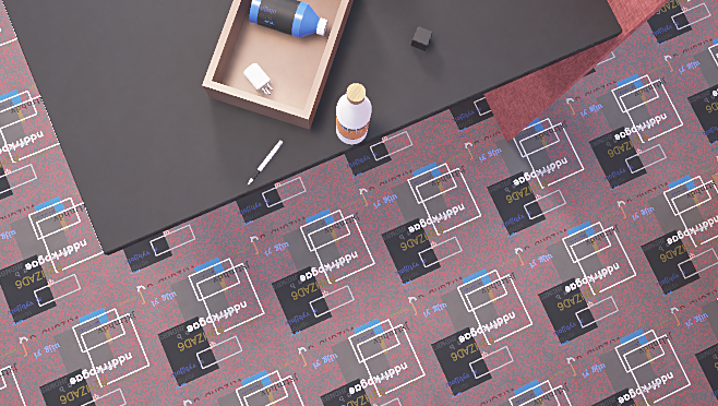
From the camera's viewpoint, is the bottle at pixel (285, 14) closer in than pixel (502, 237)? -> Yes.
So how far away from us is the cube at pixel (421, 38) in this picture? Measure in m. Just the number. -> 1.28
Please report the distance between the lens and the charger at pixel (258, 79). Measure in m. Just the number. -> 1.25
the depth at pixel (253, 78)? Measure in m. Just the number. -> 1.25
Report the depth value at pixel (308, 106). Measure in m. Just the number. -> 1.21
Measure the bottle at pixel (285, 14) to the charger at pixel (258, 79), straight line. Measure in m. Just the number. -> 0.13
